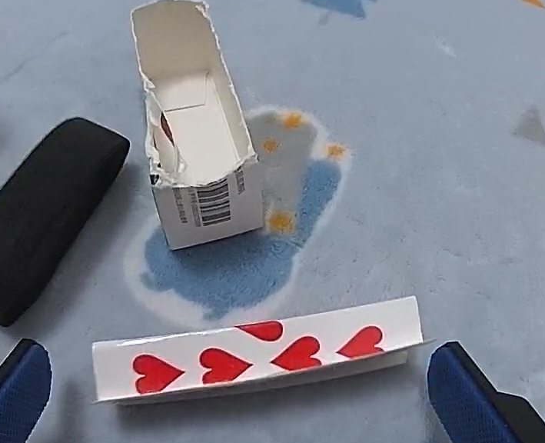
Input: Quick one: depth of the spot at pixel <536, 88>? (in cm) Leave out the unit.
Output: 19.3
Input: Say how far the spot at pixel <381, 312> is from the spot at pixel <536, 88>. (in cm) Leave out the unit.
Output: 15.0
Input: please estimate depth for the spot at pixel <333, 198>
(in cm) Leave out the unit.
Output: 15.6
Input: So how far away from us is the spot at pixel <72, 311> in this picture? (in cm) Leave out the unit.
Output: 13.1
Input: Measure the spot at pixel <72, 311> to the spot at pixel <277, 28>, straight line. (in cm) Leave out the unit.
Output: 15.0
